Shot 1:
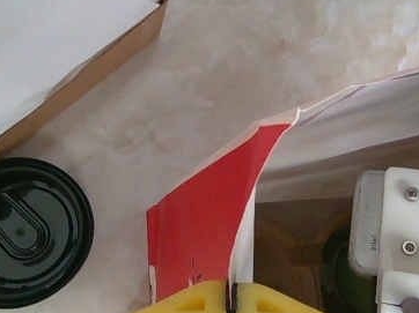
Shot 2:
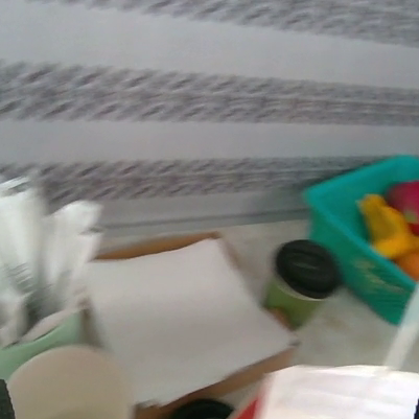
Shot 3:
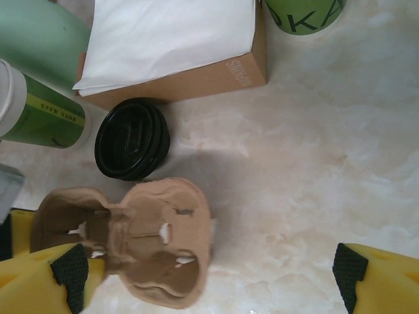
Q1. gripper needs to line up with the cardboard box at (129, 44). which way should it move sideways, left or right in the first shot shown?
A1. left

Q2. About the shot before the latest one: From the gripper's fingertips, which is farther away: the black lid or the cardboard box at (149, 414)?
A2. the black lid

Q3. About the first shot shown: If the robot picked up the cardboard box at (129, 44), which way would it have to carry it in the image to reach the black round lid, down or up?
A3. down

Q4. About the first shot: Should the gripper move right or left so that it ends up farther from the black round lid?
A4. right

